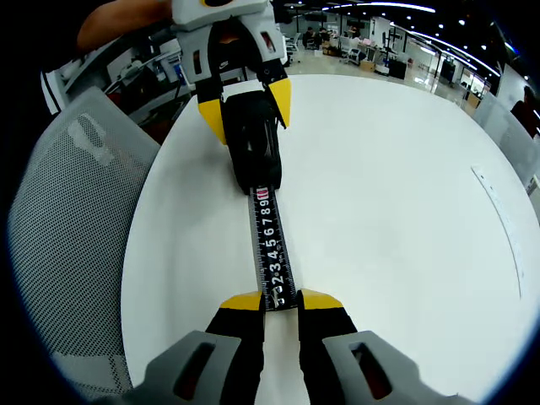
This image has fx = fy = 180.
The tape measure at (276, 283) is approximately 2.5 centimetres in width.
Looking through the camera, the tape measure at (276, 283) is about 12.1 centimetres away.
